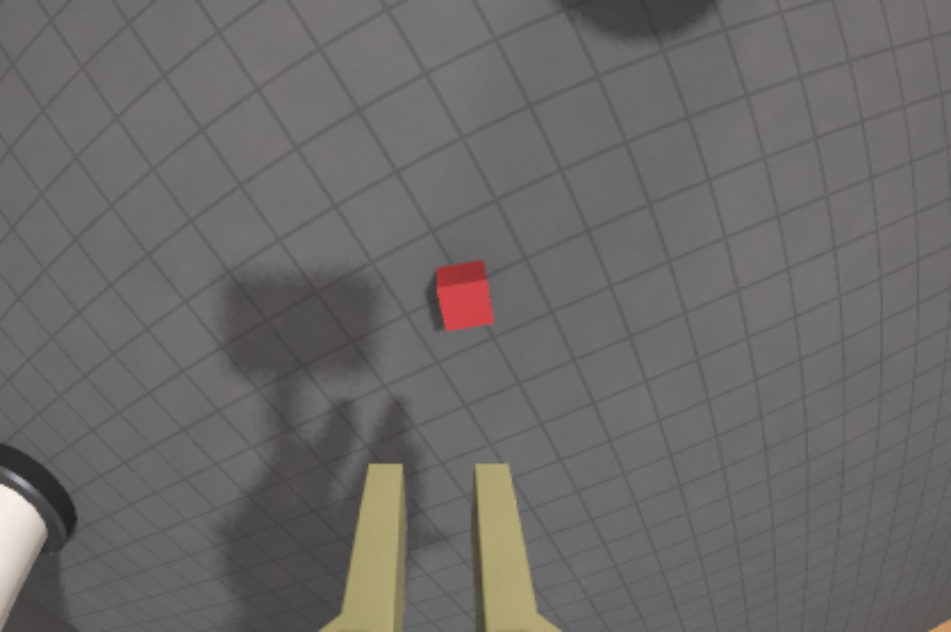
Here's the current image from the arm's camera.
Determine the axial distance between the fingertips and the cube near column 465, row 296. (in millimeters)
97 mm
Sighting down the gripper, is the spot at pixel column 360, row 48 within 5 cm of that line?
no
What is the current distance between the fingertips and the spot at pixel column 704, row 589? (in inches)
12.7 in
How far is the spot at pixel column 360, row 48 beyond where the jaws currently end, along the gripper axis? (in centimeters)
12.0 cm
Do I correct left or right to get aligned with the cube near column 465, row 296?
right
